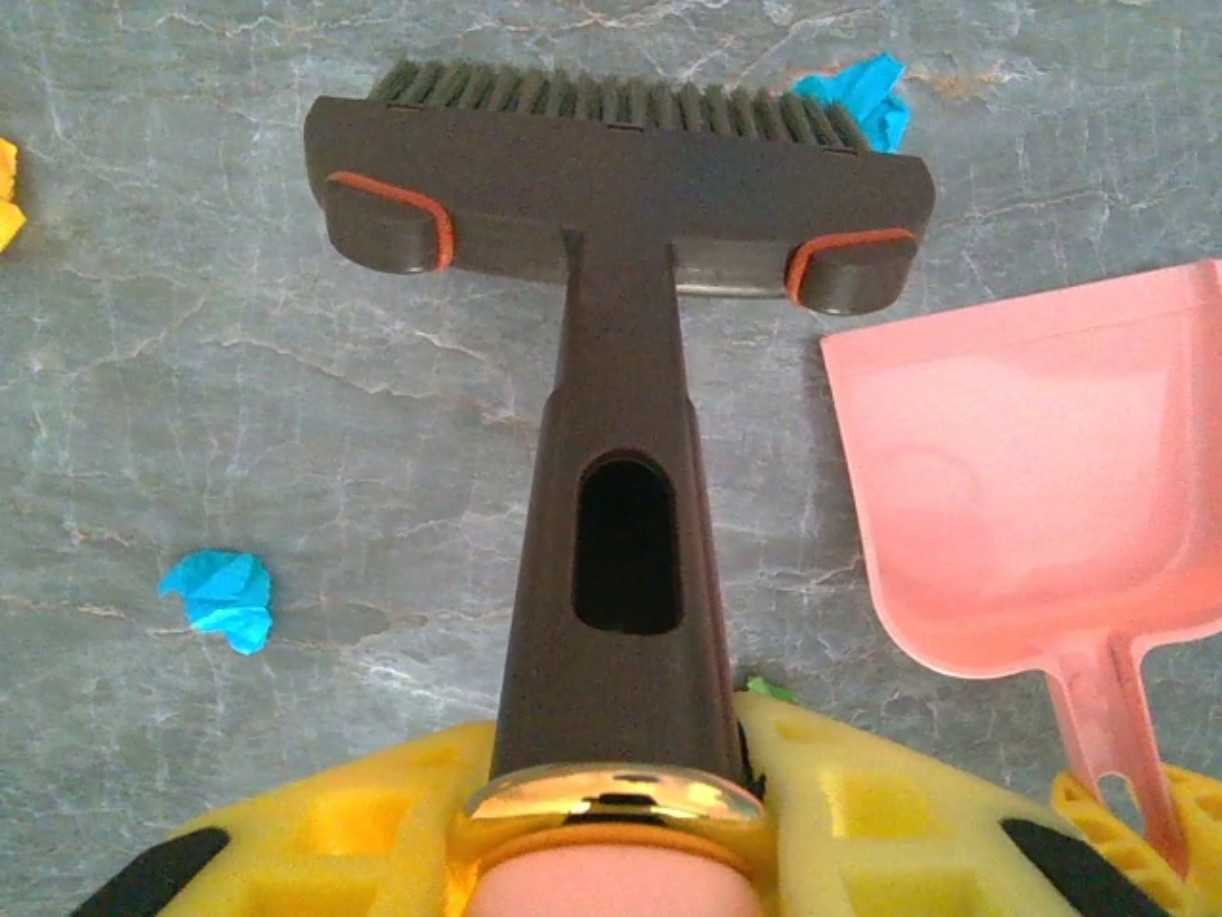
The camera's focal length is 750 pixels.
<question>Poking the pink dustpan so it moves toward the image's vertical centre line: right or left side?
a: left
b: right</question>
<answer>b</answer>
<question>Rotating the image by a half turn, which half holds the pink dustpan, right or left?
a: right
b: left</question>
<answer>b</answer>
